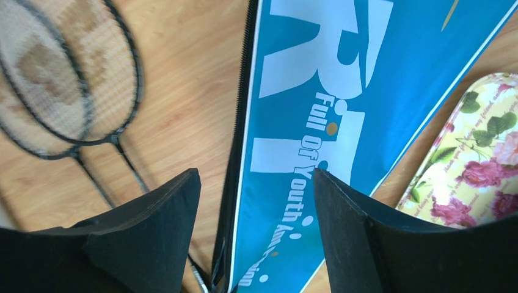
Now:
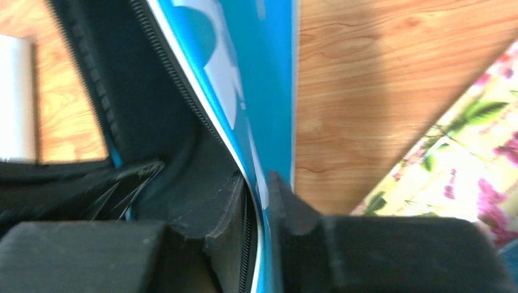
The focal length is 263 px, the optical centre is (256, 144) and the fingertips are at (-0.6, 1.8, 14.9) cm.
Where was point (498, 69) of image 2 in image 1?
[445, 129]
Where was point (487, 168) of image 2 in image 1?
[454, 191]
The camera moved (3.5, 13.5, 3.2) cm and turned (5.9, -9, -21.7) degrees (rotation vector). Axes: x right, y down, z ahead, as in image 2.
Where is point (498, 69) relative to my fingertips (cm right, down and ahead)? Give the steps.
In image 1: (445, 129)
Lens distortion: small
Without the rotation = (445, 129) rotated by (-5.9, 9, 21.7) degrees = (504, 246)
Disparity in y = 246 - 69 = 177 px
Pixels from centre = 246 - 144 = 102 px
Depth = (focal length * move down - pixels from centre * move ahead) / disparity = (263 * 13.5 - 102 * 3.2) / 177 = (3550.5 - 326.4) / 177 = 3224.1 / 177 = 18.2 cm
Right of the camera ≈ 17.0 cm
Down from the camera ≈ -5.3 cm
From the fingertips = (right, down, depth) - fingertips = (17.0, -5.3, 18.2) - (-0.6, 1.8, 14.9) = (17.6, -7.1, 3.3) cm
Between the fingers? no
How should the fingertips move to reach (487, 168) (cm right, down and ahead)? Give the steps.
In image 1: (454, 191)
Lens distortion: small
Without the rotation = (454, 191) rotated by (-5.9, 9, 21.7) degrees = (493, 321)
Disparity in y = 321 - 168 = 153 px
Pixels from centre = 321 - 144 = 177 px
Depth = (focal length * move down - pixels from centre * move ahead) / disparity = (263 * 13.5 - 177 * 3.2) / 153 = (3550.5 - 566.4) / 153 = 2984.1 / 153 = 19.5 cm
Right of the camera ≈ 17.4 cm
Down from the camera ≈ 1.7 cm
From the fingertips = (right, down, depth) - fingertips = (17.4, 1.7, 19.5) - (-0.6, 1.8, 14.9) = (18.0, -0.1, 4.6) cm
Between the fingers? no
